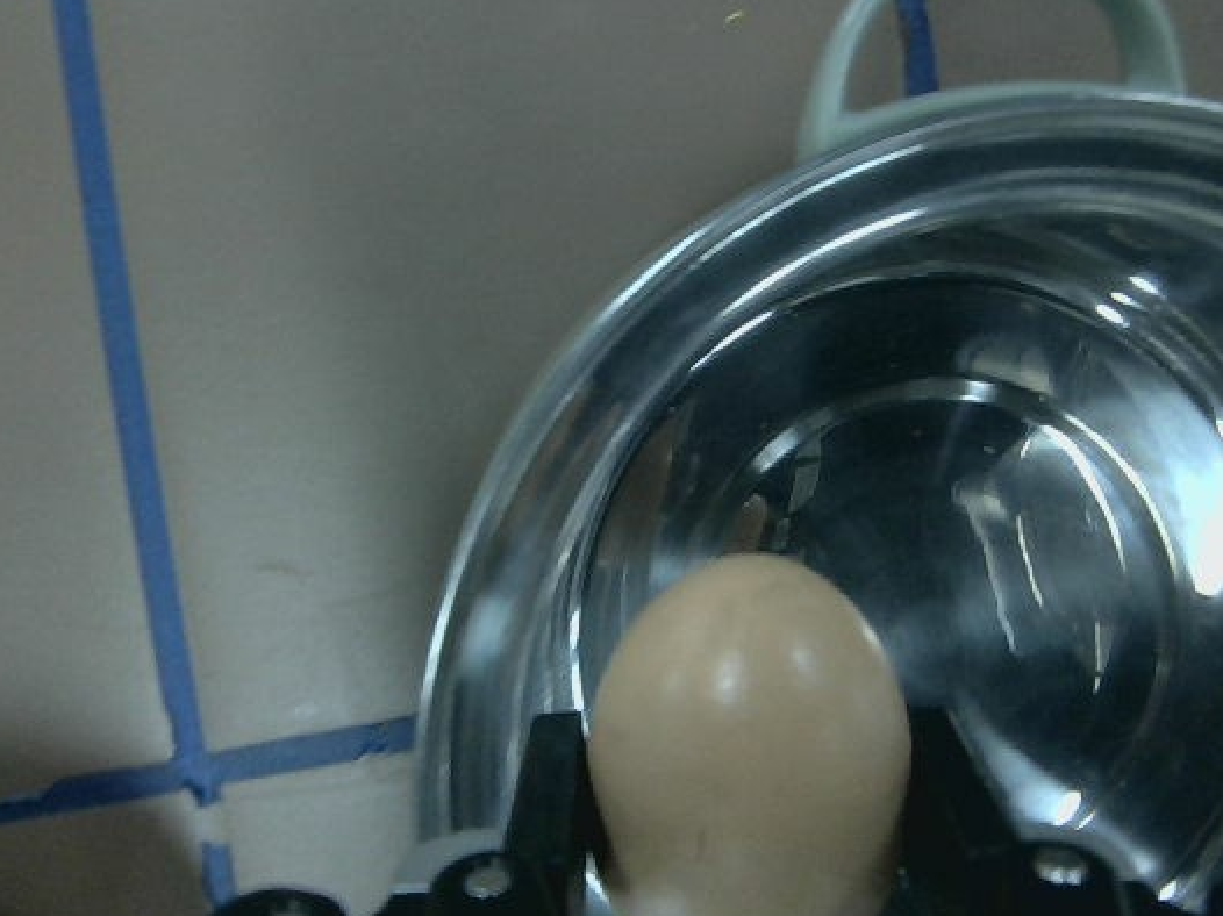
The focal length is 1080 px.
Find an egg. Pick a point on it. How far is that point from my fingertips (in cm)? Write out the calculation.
Where the fingertips would meet: pixel (738, 778), depth ≈ 16.0 cm
Egg: pixel (749, 738), depth ≈ 13.8 cm
Ahead = object depth − fingertip depth = 13.8 − 16.0 = -2.2 cm
Right of the fingertips ≈ 0.0 cm
Down from the fingertips ≈ -1.3 cm
Total distance = √(ahead² + right² + down²) = √((-2.2)² + 0.0² + (-1.3)²) = 2.6 cm
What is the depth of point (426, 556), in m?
0.30
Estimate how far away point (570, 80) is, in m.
0.30
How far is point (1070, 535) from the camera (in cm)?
26.7
